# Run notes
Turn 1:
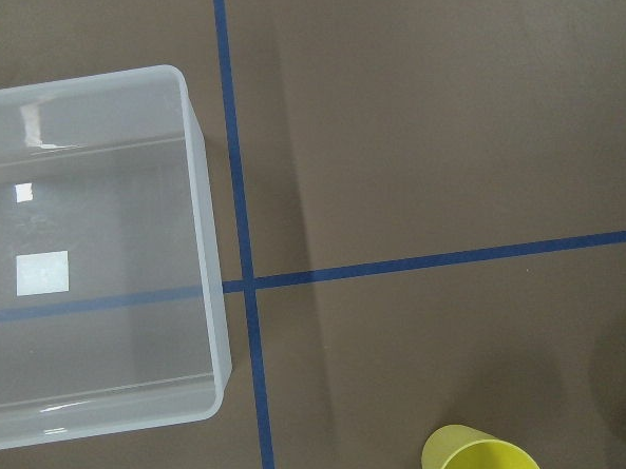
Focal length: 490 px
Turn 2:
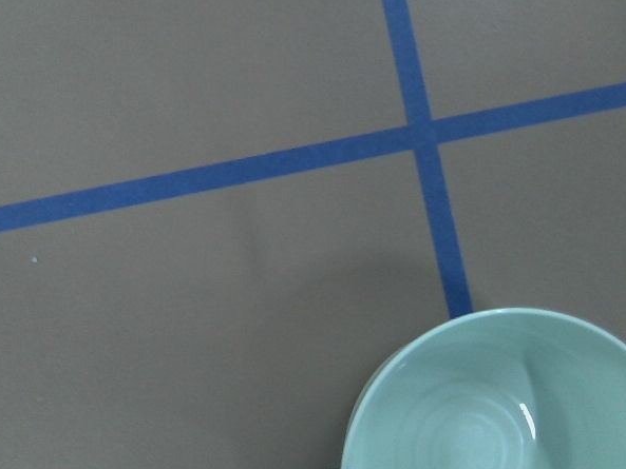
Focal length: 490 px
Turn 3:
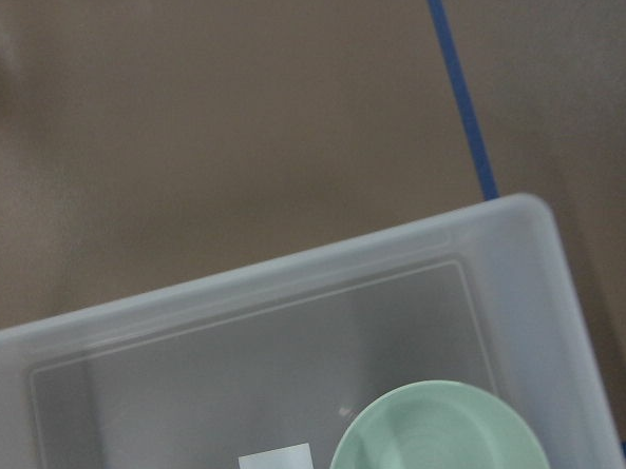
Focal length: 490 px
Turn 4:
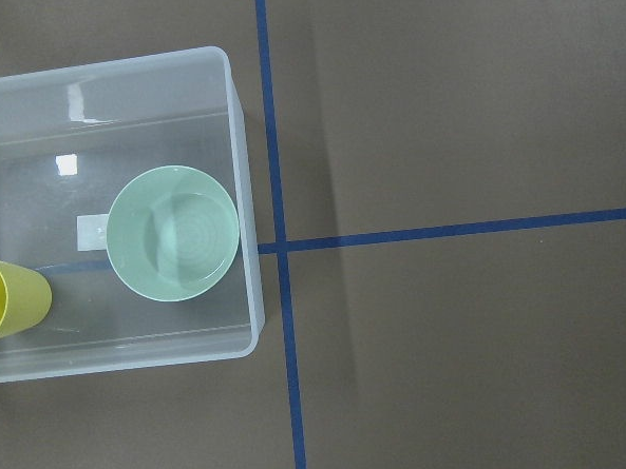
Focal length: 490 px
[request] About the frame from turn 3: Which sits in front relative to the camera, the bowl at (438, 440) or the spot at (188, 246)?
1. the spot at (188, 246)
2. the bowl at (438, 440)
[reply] 2.
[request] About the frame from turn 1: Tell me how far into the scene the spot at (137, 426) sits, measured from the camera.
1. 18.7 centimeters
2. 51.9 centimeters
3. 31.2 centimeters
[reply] 3.
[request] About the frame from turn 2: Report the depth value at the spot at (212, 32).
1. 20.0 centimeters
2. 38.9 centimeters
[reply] 1.
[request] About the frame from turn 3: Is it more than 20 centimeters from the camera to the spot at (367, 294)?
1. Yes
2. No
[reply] 1.
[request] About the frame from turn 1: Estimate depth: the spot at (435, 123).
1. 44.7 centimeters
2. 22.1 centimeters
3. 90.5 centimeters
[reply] 1.
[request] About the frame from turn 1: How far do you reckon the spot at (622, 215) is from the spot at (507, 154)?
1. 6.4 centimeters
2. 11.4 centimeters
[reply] 2.
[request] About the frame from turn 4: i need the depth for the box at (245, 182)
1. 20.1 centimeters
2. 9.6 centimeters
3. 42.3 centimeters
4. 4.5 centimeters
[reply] 3.
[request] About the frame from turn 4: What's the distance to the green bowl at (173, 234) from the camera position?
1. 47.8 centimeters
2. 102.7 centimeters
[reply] 1.
